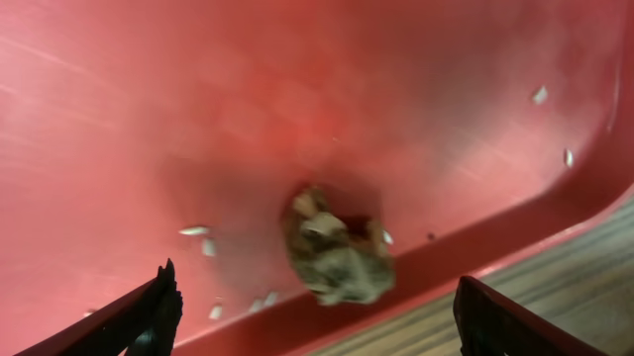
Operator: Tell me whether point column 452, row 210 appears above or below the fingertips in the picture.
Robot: Above
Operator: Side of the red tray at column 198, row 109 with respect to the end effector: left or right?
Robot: Left
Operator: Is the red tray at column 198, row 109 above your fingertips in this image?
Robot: Yes
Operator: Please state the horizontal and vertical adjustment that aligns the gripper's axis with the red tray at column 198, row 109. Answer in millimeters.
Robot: Left 36 mm and up 48 mm
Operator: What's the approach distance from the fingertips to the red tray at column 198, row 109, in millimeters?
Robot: 29 mm
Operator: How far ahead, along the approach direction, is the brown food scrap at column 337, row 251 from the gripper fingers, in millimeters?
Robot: 11 mm
